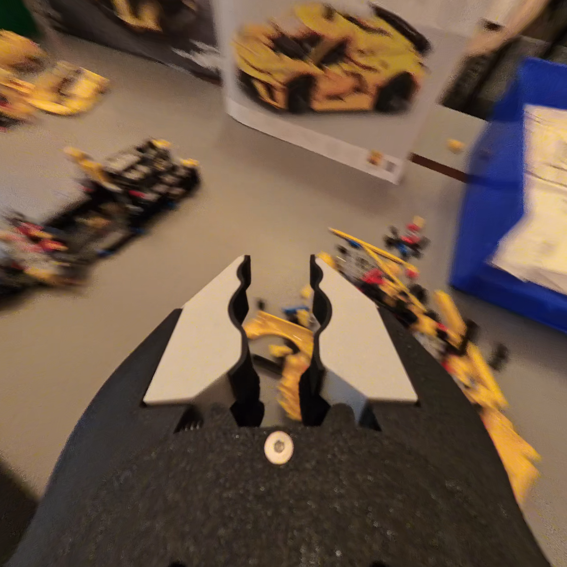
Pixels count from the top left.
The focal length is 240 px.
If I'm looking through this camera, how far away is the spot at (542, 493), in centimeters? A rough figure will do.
roughly 18 cm

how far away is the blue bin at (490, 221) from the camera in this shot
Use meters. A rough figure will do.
roughly 0.21 m

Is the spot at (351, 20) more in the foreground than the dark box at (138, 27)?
yes

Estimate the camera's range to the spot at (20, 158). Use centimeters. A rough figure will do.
roughly 30 cm

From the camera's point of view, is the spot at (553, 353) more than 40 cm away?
no

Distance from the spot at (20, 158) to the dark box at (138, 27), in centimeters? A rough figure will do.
roughly 29 cm

